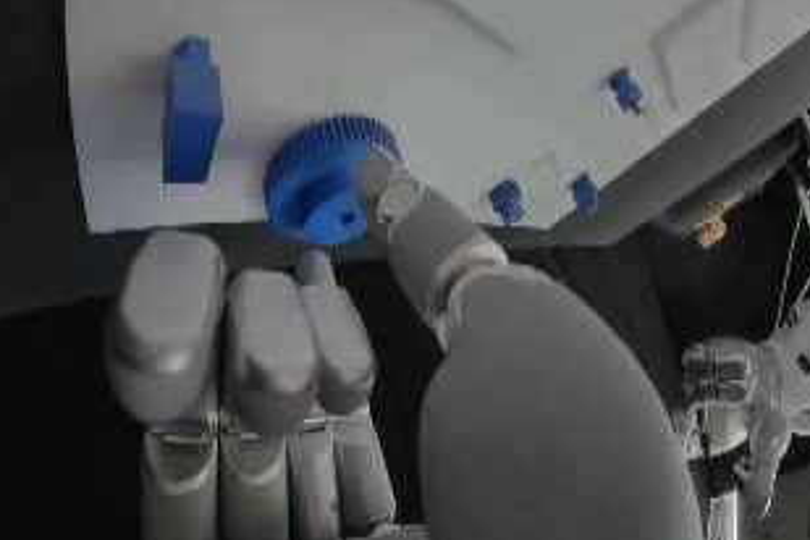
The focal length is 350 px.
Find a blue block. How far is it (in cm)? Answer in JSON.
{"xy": [192, 111], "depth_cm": 6.8}
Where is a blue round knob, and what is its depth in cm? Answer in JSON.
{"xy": [310, 182], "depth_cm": 13.0}
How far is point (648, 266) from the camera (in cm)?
231.3
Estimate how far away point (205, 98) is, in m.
0.070
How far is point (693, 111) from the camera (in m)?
0.217
